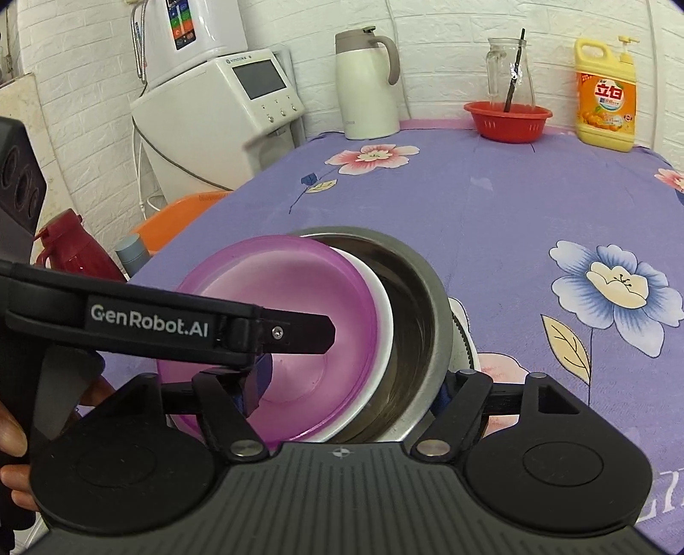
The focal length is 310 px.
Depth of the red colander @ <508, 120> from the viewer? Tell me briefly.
About 18.0 inches from the camera.
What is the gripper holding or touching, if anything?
The gripper's jaws are at the stacked bowls, with one jaw reaching over the pink-purple bowl at the front.
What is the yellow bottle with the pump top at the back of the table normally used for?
It looks like a bottle of liquid detergent, which is normally used for washing dishes.
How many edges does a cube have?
A cube has twelve edges.
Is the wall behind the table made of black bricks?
No, the bricks are white.
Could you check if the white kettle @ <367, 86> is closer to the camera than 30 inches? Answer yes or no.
Yes.
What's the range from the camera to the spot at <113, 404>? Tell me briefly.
That's 2.5 inches.
